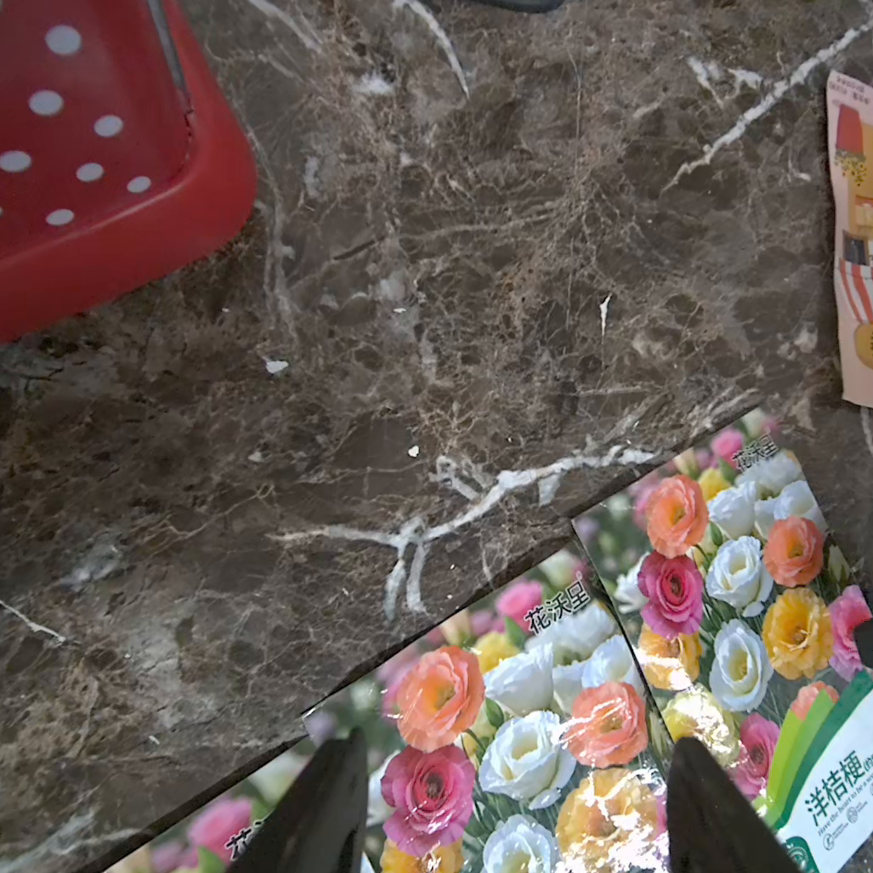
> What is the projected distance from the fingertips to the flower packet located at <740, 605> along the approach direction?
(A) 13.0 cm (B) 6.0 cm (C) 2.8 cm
A
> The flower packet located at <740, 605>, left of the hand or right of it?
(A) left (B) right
B
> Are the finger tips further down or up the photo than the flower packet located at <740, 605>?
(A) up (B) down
B
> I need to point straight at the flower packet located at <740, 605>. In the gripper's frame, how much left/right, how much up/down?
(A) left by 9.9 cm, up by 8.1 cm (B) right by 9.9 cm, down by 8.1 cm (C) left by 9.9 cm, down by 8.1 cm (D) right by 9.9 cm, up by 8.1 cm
B
